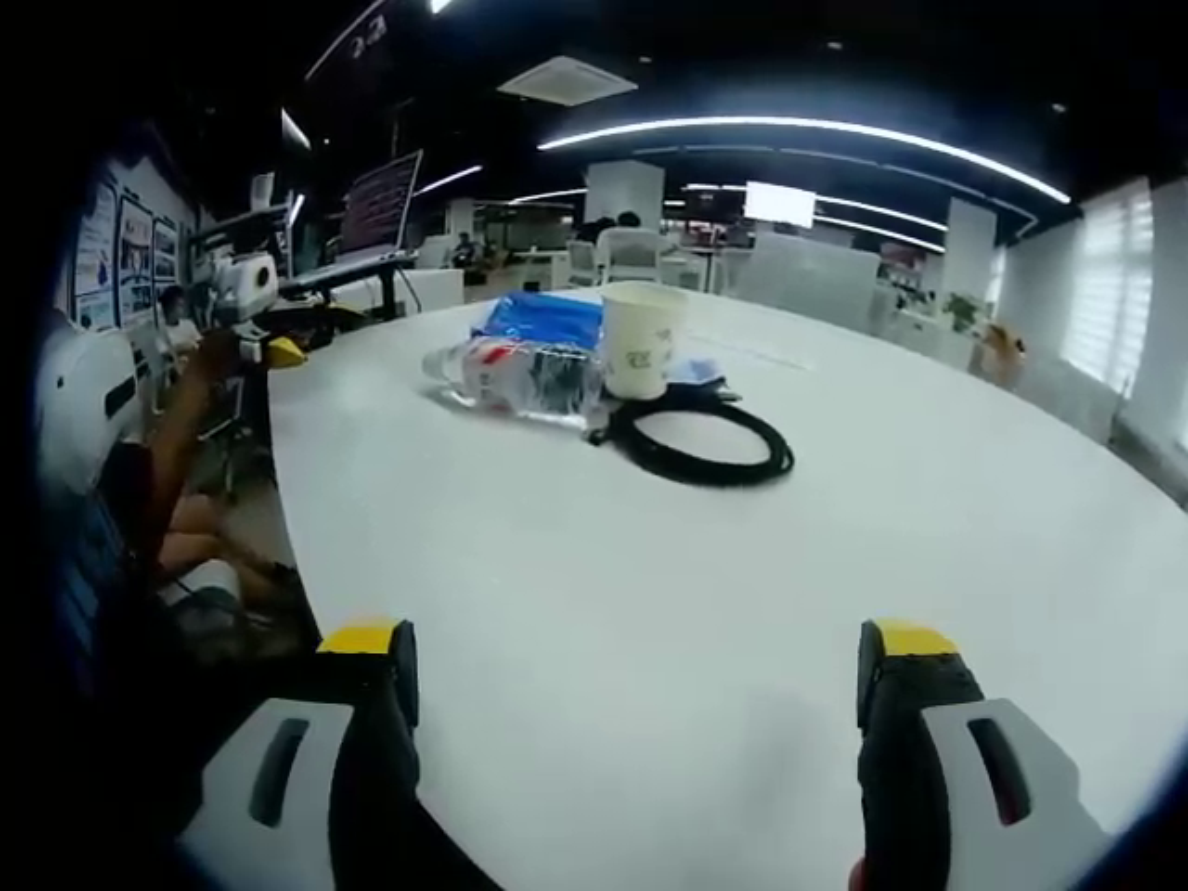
What's the spatial distance between the bag at column 542, row 318 and the bottle at column 511, row 383?
111 mm.
the paper cup, width
61 mm.
The paper cup or the bag, which one's closer?
The paper cup.
